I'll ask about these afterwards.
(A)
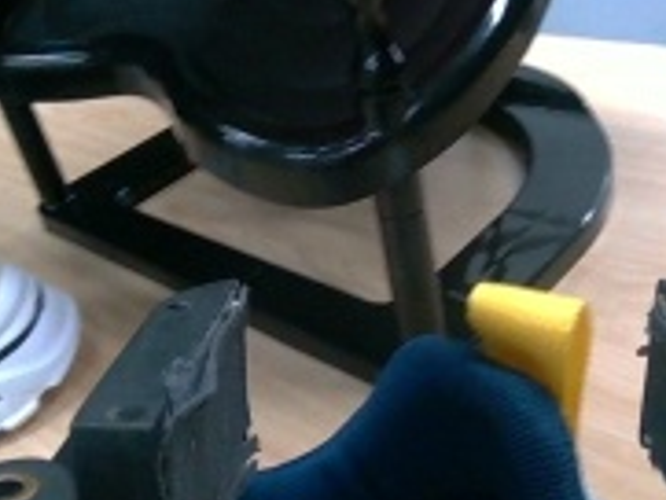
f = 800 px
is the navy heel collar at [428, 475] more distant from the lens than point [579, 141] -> no
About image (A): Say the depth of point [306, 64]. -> about 26.3 centimetres
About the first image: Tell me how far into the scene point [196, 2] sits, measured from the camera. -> about 31.8 centimetres
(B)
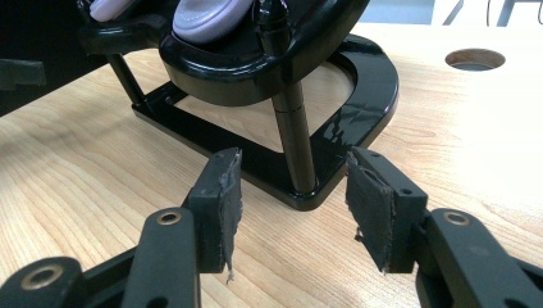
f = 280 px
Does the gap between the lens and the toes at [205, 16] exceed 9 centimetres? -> yes
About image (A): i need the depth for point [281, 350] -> about 32.3 centimetres
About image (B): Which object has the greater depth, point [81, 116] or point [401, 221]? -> point [81, 116]
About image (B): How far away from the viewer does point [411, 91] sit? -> about 25.9 centimetres
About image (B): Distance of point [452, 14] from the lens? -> about 170.2 centimetres
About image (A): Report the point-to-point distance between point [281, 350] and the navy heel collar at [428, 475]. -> about 16.7 centimetres
